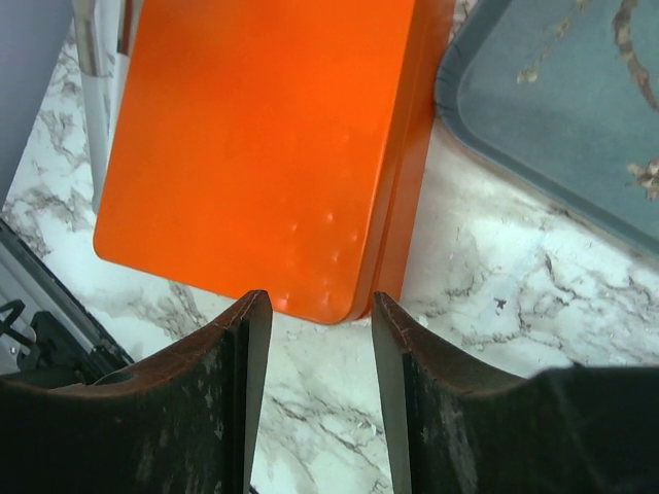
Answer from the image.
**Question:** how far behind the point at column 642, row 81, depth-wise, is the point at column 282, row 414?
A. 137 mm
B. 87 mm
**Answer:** B

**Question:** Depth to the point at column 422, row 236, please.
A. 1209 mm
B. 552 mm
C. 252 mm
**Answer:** C

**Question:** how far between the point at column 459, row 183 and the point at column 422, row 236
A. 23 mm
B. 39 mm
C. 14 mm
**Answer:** B

